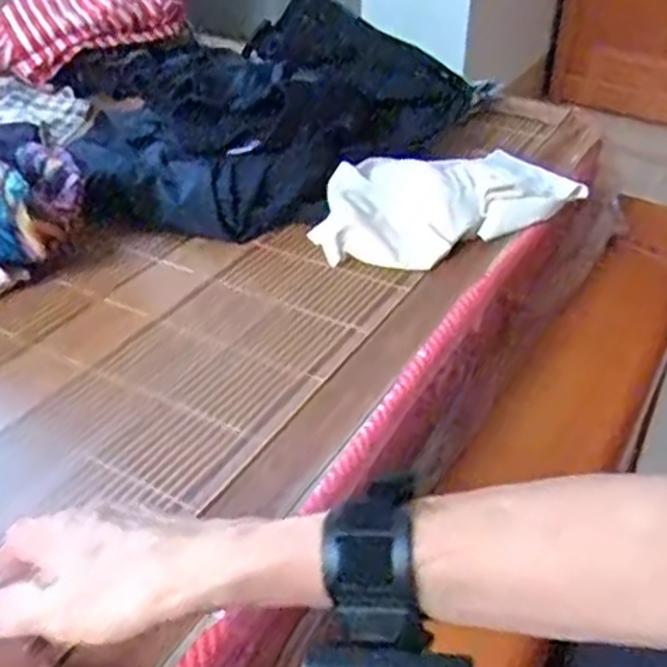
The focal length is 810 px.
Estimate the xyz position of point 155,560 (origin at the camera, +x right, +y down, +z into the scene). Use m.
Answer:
(-0.071, 0.091, 0.336)

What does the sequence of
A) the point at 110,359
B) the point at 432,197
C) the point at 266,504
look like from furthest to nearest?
the point at 432,197, the point at 110,359, the point at 266,504

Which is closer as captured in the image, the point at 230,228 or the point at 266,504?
the point at 266,504

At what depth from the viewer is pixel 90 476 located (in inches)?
19.74

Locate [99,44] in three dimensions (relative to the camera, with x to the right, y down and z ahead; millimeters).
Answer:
(-293, -363, 1017)

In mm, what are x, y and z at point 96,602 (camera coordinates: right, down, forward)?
(-95, 108, 338)

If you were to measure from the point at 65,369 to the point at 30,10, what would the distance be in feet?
2.162

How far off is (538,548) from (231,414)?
0.281 m

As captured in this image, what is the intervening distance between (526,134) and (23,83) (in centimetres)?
60.5

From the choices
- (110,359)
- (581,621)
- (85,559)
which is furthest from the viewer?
(110,359)

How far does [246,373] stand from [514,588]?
1.032 feet

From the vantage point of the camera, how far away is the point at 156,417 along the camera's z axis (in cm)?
54.4

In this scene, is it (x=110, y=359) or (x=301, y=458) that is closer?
(x=301, y=458)

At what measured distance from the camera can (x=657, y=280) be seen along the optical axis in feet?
2.754

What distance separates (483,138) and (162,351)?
1.519ft

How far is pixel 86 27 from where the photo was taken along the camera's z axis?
1.013 m

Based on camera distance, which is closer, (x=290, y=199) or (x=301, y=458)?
(x=301, y=458)

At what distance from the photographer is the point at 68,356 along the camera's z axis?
1.969 feet

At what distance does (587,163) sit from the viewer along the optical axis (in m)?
0.899

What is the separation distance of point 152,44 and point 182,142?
0.341 meters

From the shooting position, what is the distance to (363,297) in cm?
65.6

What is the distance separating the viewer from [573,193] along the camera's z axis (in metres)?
0.737

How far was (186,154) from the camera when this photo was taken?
0.775m
